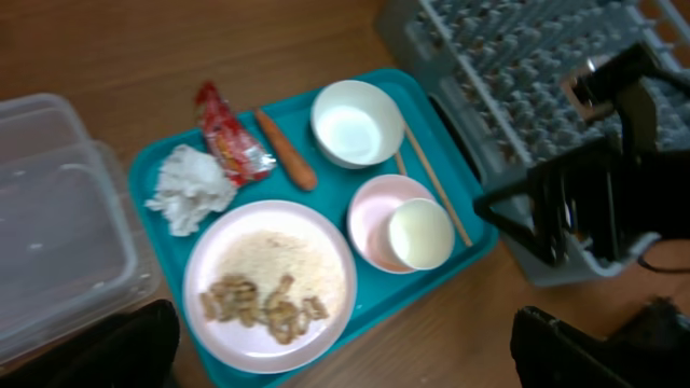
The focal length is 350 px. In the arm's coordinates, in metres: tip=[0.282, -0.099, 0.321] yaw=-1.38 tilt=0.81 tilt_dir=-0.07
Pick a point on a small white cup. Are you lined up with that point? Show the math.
Small white cup: at (417, 231)
Spot straight below the gripper: (267, 312)
Gap right in the picture ≈ 0.150 m
Gap up in the picture ≈ 0.086 m
Picture right, in the arm's axes = (cos(yaw), sin(yaw)) = (cos(-1.38), sin(-1.38)) = (0.190, -0.982)
Picture up, in the arm's axes = (-sin(yaw), cos(yaw)) = (0.982, 0.190)
Move = gap right × picture right + gap up × picture up = 0.150 × (0.190, -0.982) + 0.086 × (0.982, 0.190) = (0.113, -0.131) m
Target = tip + move = (0.282, -0.099) + (0.113, -0.131) = (0.395, -0.230) m
Length of the move = √(0.113² + (-0.131)²) = 0.173 m
Lined up (within 0.02 m)? 0.173 ≥ 0.02, so no
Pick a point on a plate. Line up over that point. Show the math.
Plate: at (243, 346)
Spot straight below the gripper: (267, 312)
Gap right in the picture ≈ -0.022 m
Gap up in the picture ≈ -0.035 m
Picture right, in the arm's axes = (cos(yaw), sin(yaw)) = (cos(-1.38), sin(-1.38)) = (0.190, -0.982)
Picture up, in the arm's axes = (-sin(yaw), cos(yaw)) = (0.982, 0.190)
Move = gap right × picture right + gap up × picture up = -0.022 × (0.190, -0.982) + (-0.035) × (0.982, 0.190) = (-0.039, 0.015) m
Target = tip + move = (0.282, -0.099) + (-0.039, 0.015) = (0.243, -0.084) m
Length of the move = √((-0.039)² + 0.015²) = 0.042 m
Lined up before the move (within 0.02 m)? 0.042 ≥ 0.02, so no
